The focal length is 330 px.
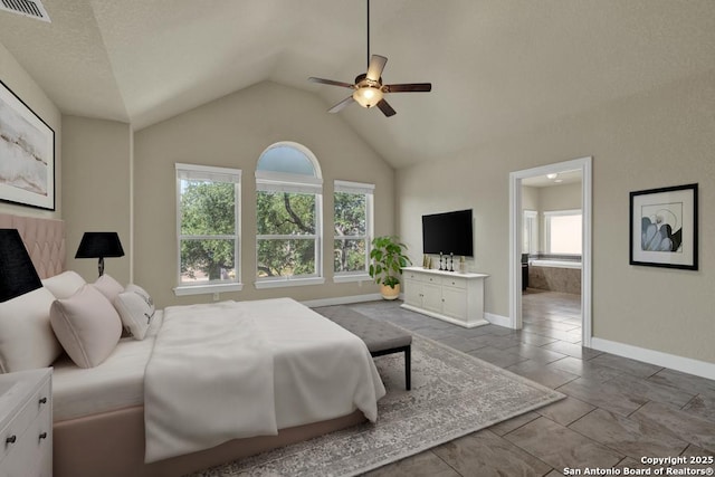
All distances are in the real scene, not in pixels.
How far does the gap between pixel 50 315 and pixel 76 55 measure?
200 cm

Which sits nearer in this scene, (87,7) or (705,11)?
(87,7)

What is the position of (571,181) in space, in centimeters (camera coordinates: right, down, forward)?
(519, -138, 812)

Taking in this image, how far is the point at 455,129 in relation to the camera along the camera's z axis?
523cm

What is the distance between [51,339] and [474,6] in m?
4.40

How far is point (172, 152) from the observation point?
4922 mm

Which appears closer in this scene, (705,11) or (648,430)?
(648,430)

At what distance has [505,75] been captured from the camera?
157 inches

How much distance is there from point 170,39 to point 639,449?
455 centimetres

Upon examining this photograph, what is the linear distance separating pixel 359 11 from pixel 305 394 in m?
3.93

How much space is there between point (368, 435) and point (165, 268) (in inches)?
160

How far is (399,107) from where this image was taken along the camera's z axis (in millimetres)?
5418

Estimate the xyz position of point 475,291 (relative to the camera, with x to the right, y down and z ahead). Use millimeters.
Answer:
(1766, 787, 5016)

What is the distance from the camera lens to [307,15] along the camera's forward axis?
149 inches

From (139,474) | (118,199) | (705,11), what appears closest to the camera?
(139,474)

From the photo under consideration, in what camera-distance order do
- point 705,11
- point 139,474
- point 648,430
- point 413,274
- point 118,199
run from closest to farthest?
1. point 139,474
2. point 648,430
3. point 705,11
4. point 118,199
5. point 413,274

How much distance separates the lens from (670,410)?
2496 millimetres

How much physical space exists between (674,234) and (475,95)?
8.83ft

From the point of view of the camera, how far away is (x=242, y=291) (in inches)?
214

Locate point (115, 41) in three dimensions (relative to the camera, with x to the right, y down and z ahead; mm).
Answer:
(-1786, -1452, 2471)

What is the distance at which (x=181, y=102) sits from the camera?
177 inches

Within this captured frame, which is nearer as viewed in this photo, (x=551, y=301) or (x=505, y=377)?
(x=505, y=377)

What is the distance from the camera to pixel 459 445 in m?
2.11
